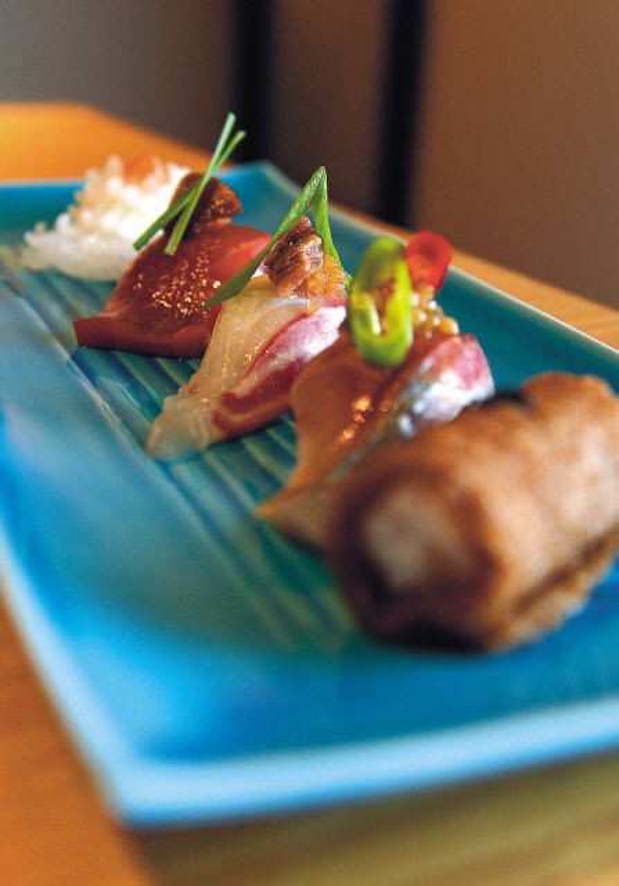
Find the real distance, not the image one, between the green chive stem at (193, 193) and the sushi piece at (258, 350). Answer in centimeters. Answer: 5.4 cm
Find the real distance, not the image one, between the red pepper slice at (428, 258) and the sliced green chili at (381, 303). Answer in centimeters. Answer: 1.8 cm
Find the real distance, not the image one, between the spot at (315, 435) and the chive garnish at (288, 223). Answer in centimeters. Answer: 5.5 cm
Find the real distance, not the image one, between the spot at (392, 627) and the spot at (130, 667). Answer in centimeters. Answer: 3.8 cm
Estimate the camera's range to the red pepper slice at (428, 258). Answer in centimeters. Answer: 23.9 cm
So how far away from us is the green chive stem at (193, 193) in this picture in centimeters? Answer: 30.0 cm
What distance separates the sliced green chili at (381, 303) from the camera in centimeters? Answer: 22.7 cm
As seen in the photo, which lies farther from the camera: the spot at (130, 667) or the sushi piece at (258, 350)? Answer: the sushi piece at (258, 350)
